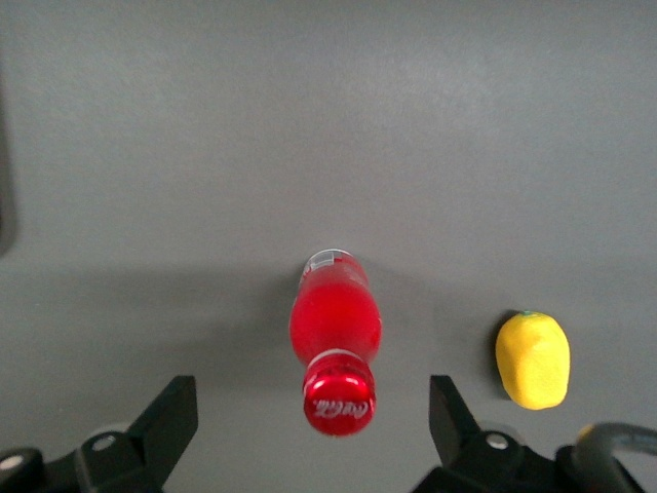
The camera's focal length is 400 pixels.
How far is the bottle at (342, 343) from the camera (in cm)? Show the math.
Actual size: about 4.3 cm
Opposite edges: (292, 343), (379, 343)
Size in pixels = 379 - 292 = 87 px
Depth = focal length * actual size / size in pixels = 400 * 4.3 / 87 = 19.8 cm
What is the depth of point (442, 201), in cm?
31.8
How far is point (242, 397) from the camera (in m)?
0.340
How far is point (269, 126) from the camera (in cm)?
30.4
